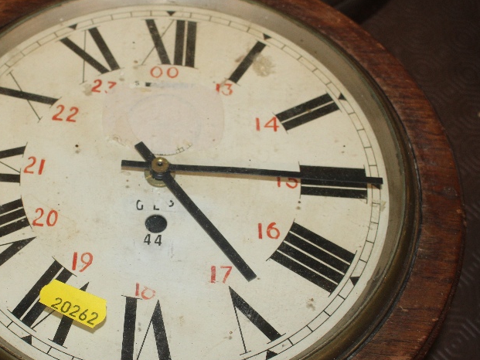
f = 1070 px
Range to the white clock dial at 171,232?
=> Close to 467mm.
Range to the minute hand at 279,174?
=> Close to 476mm.
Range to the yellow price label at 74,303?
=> Close to 448mm.
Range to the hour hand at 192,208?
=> Close to 471mm.
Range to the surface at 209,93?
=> Close to 503mm.
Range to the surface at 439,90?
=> Close to 578mm.
